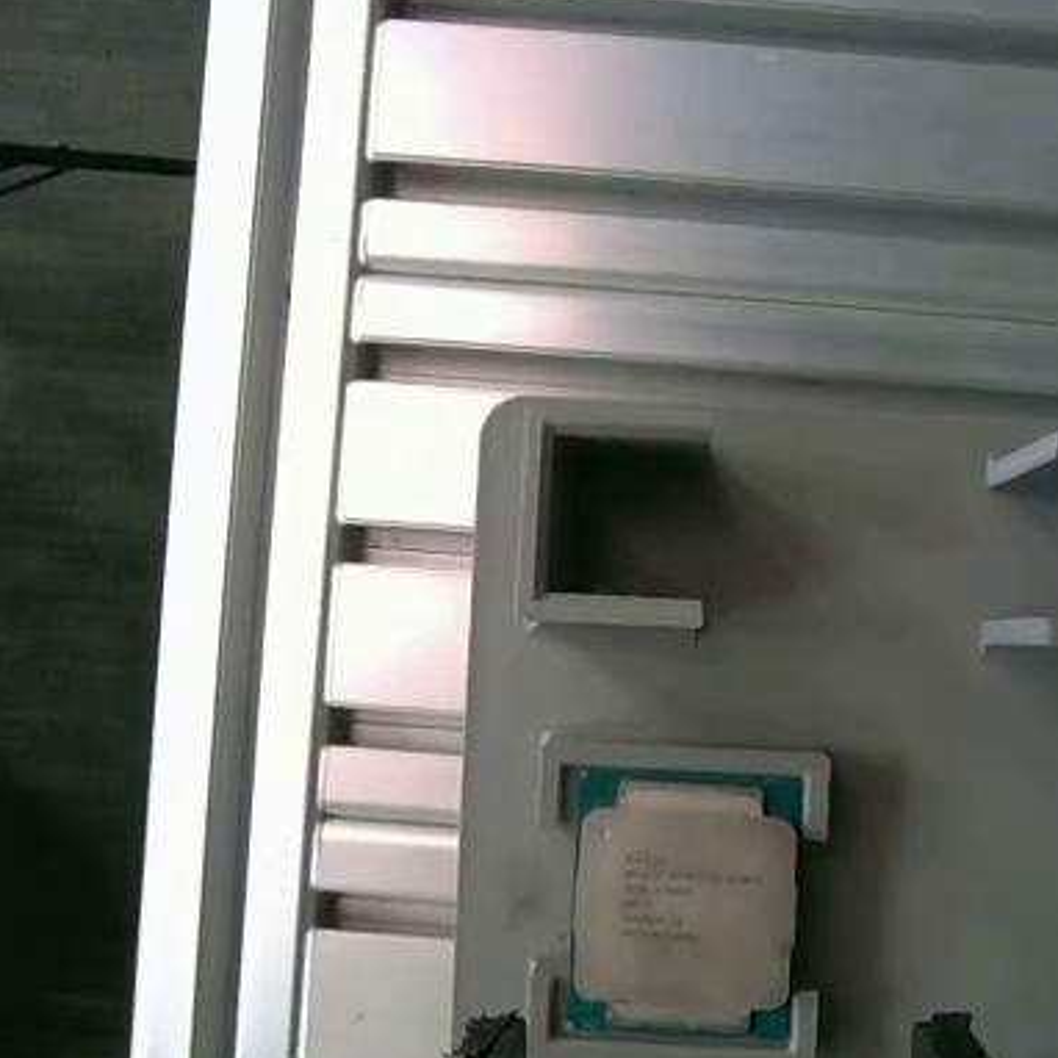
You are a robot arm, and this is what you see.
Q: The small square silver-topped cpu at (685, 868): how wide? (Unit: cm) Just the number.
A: 4.3
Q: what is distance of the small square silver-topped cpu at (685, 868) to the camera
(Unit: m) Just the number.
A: 0.217
